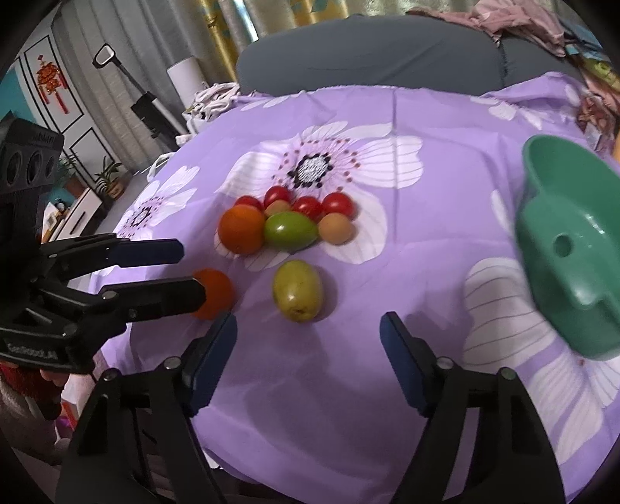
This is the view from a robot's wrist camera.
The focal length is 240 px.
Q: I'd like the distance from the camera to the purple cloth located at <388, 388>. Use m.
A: Approx. 0.111 m
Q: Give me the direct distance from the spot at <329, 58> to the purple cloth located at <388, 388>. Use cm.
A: Approx. 67.4 cm
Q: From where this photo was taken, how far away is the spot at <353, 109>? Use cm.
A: Approx. 35.3 cm
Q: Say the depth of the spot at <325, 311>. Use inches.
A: Approx. 6.4 in
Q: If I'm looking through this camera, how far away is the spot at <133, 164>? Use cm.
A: Approx. 170.1 cm
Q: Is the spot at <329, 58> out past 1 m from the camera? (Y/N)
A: N
